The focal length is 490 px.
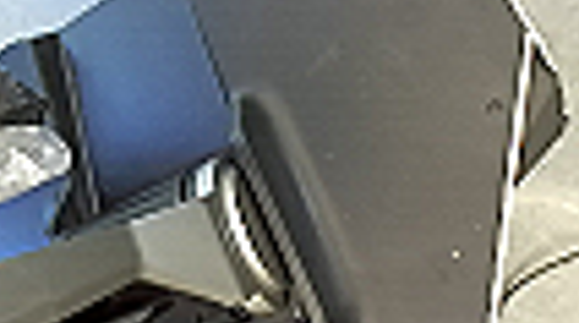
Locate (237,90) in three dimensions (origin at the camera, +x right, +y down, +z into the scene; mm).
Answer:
(-46, -63, 431)

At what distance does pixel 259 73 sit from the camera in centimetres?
42.6

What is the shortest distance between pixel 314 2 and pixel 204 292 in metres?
0.25

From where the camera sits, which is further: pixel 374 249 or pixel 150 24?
pixel 150 24

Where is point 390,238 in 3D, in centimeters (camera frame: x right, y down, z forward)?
(7.3, 5.7, 38.1)

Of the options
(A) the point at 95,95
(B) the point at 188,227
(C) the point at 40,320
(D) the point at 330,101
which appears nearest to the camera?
(C) the point at 40,320

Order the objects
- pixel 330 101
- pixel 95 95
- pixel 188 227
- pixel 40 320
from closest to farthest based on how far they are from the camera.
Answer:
1. pixel 40 320
2. pixel 188 227
3. pixel 330 101
4. pixel 95 95

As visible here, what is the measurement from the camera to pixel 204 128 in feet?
1.58

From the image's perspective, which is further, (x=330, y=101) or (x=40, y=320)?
(x=330, y=101)

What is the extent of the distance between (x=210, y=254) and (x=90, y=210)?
0.26 m

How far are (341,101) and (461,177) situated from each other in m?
0.10

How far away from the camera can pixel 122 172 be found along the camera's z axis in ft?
1.67

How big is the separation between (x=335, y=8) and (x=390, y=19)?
4.5 cm

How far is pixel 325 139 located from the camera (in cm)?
39.6

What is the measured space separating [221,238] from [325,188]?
0.335ft

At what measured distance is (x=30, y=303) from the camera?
0.19m

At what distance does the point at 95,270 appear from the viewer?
0.758ft

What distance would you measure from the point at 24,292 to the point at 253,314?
184 mm

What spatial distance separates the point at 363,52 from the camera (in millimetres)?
401

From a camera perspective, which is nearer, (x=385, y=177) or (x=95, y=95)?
(x=385, y=177)

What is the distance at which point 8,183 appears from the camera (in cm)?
32.5

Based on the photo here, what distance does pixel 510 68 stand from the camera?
0.38 meters

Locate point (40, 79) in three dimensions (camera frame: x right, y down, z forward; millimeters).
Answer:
(-279, -92, 523)
